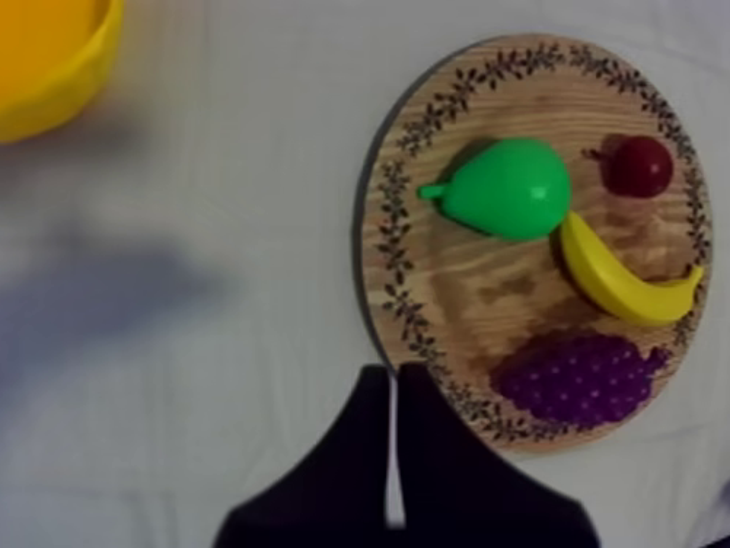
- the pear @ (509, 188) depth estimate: 13.7 in
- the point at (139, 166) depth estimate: 13.6 in
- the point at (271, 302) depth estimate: 14.6 in
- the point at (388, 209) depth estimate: 14.8 in
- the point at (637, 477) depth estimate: 17.7 in
